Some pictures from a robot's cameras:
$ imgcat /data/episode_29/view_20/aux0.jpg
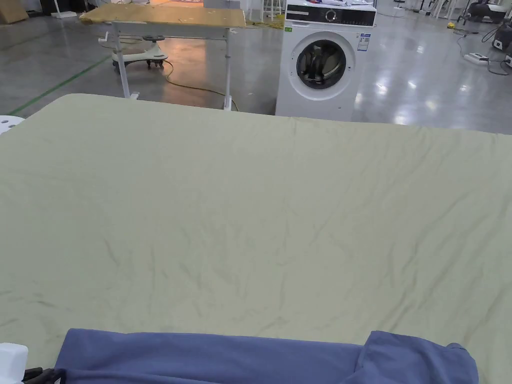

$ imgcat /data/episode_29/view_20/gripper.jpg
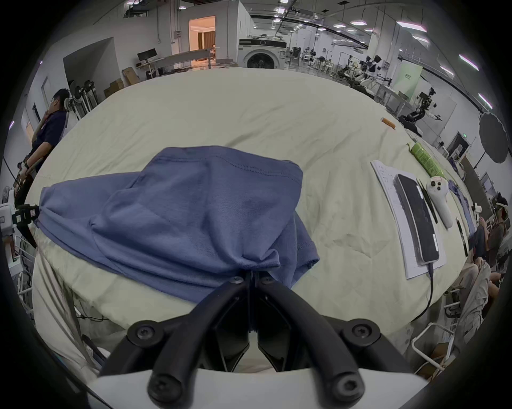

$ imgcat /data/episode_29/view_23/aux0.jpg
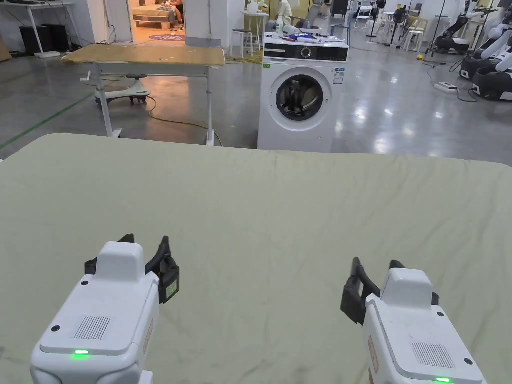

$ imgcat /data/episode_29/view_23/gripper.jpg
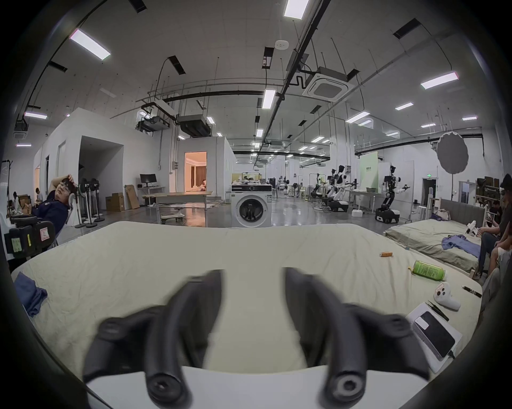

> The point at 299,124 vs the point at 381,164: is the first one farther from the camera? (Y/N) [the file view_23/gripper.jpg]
Y
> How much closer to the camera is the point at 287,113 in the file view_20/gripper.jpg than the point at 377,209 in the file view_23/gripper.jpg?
2.954 metres
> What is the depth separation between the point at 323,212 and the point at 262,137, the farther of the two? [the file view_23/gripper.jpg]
3.501 metres
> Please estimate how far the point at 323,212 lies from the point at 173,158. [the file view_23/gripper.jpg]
6.504 metres
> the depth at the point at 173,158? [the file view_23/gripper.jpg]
6.005 metres
